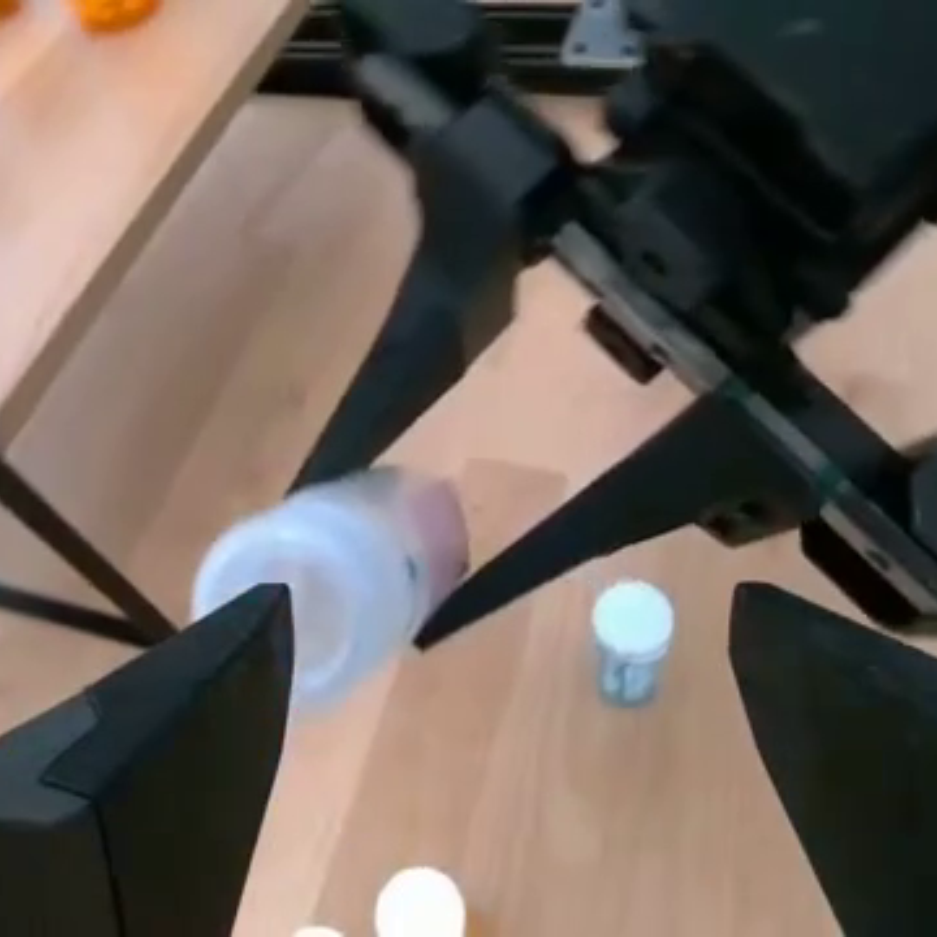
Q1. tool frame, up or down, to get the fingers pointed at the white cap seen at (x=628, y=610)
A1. Down

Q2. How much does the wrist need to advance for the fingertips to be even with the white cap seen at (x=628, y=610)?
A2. 15 cm

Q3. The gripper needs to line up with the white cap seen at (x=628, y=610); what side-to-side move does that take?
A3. Right 5 cm

